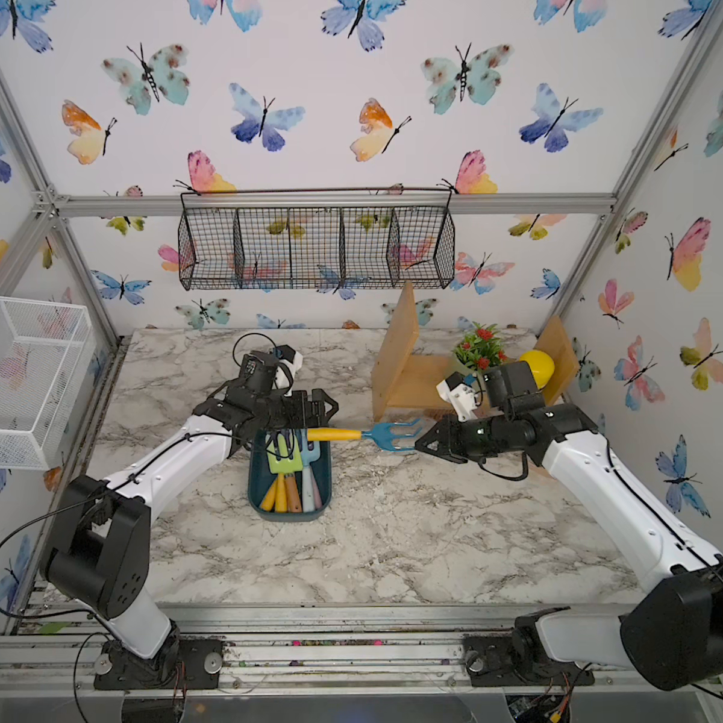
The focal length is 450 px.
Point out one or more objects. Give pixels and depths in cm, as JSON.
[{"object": "teal claw rake yellow handle", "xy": [281, 484], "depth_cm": 91.9}]
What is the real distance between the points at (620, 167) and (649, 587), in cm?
84.3
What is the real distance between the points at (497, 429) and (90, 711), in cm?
76.7
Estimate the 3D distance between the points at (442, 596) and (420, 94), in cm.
91.2
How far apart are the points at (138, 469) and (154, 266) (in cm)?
71.8
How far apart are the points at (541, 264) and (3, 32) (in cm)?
115.6
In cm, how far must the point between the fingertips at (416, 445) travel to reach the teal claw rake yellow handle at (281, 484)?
28.9
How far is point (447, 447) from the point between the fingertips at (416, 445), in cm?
11.1
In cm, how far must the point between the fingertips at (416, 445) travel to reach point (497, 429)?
16.6
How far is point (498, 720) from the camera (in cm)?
71.1
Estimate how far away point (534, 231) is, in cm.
103.2
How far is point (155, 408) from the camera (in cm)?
108.8
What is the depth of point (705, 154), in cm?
76.1
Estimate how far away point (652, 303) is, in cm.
95.0
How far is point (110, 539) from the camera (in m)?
0.449
